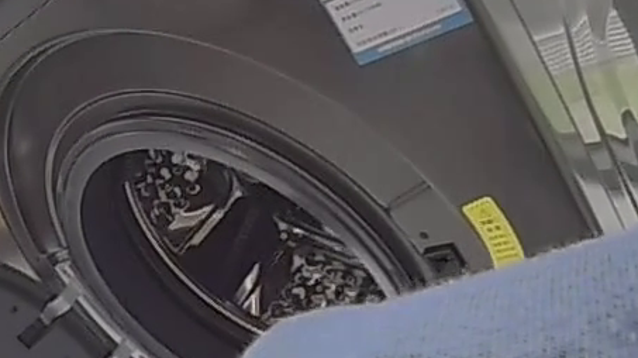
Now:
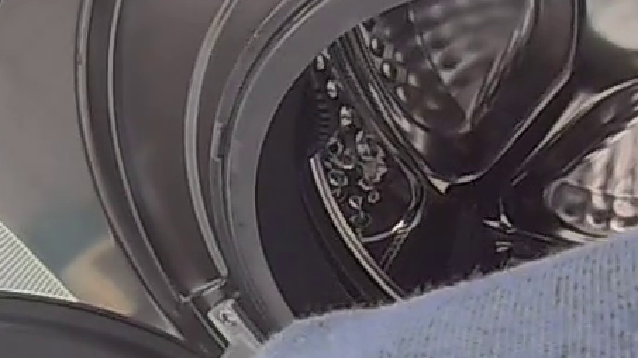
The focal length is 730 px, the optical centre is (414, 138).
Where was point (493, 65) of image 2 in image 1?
hidden
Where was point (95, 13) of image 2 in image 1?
out of view
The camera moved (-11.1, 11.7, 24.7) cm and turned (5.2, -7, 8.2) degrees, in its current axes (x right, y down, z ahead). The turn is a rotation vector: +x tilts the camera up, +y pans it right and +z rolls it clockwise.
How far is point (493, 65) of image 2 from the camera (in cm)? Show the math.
In image 1: hidden, so can't triangulate
Depth ≈ 58.3 cm
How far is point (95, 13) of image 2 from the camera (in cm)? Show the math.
In image 1: out of view, so can't triangulate
Depth ≈ 29.0 cm
